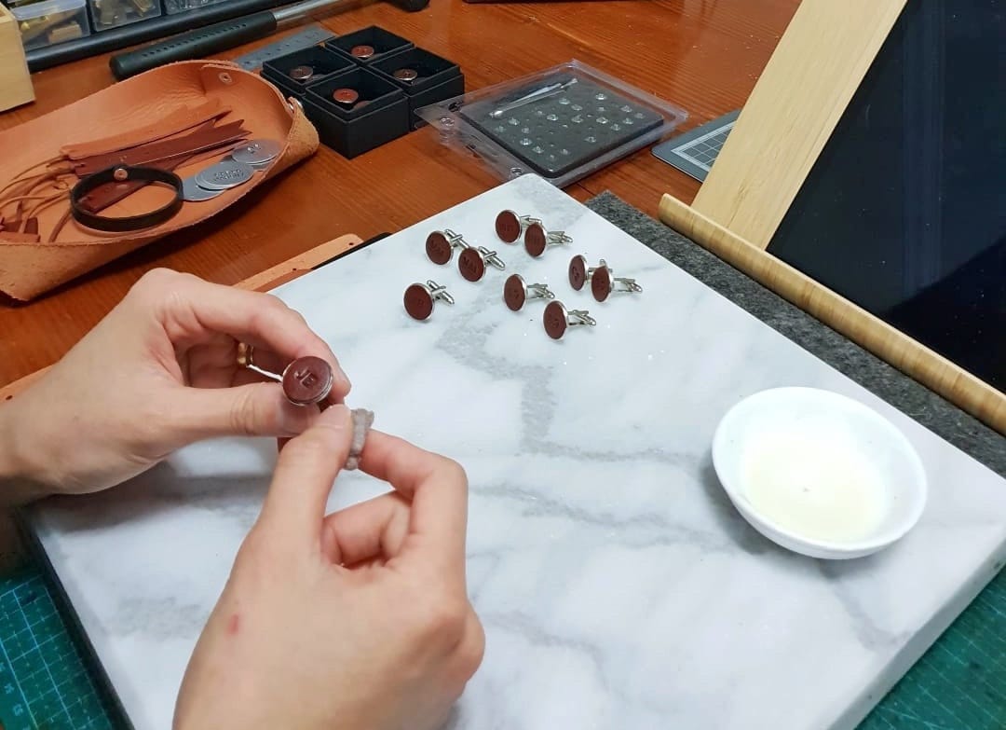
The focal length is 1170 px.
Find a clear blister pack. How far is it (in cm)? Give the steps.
Position in the image: (552, 123)
Edges: (415, 113), (687, 115)
Apparent span = sqrt((687 - 415)**2 + (115 - 113)**2) = 272 px
Actual span ~ 15.7 cm
Depth = focal length * actual span / apparent span = 1170 * 15.7 / 272 = 67.5 cm
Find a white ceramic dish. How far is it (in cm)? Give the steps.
Position in the image: (819, 473)
Edges: (716, 430), (921, 513)
Apparent span = sqrt((921 - 716)**2 + (513 - 430)**2) = 221 px
Actual span ~ 8.9 cm
Depth = focal length * actual span / apparent span = 1170 * 8.9 / 221 = 47.1 cm
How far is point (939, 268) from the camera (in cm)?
53.6
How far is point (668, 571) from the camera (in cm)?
46.0
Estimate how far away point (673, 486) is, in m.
0.48
